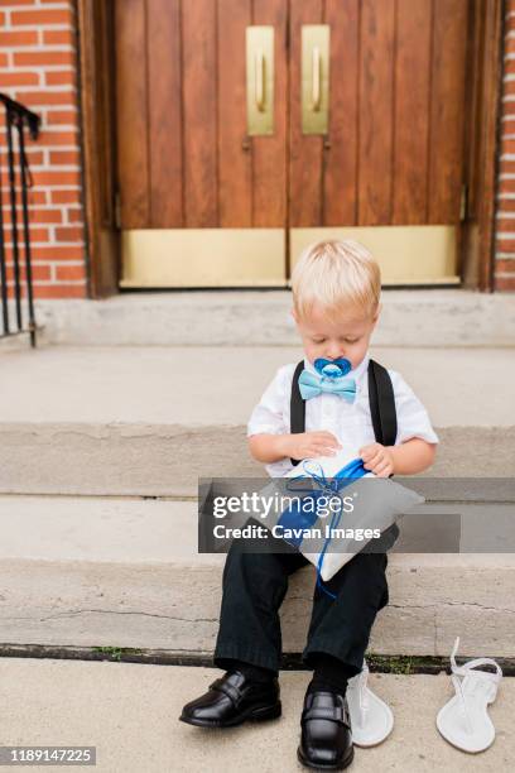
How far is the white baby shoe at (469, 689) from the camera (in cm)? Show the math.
Edges: (482, 657), (462, 751)
True size across the view ≈ 18.9 cm
Apparent size = √((482 - 462)² + (751 - 657)²) = 96 px
Focal length ≈ 740 px
Distance from the camera = focal length × true size / apparent size = 740 × 18.9 / 96 = 145.7 cm
